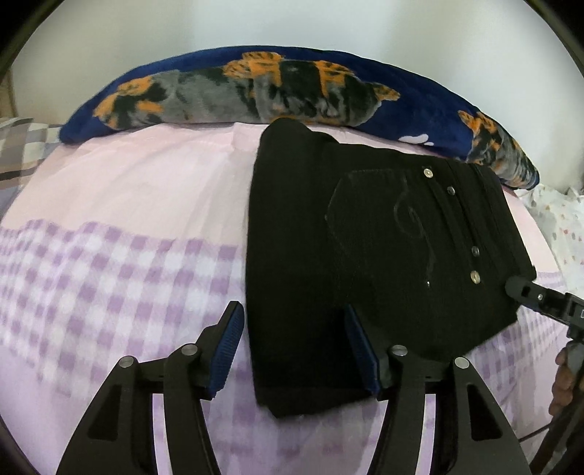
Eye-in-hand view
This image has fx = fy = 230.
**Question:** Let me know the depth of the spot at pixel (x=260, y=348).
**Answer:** 4.4 in

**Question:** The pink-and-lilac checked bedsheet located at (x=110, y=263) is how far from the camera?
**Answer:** 5.2 in

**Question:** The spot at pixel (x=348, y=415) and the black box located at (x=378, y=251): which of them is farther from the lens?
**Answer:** I don't see any black box in this image.

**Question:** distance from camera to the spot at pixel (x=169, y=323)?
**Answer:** 4.8 in

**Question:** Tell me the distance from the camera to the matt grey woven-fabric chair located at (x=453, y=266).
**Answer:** I'd need a view that shows the matt grey woven-fabric chair, and this one doesn't.

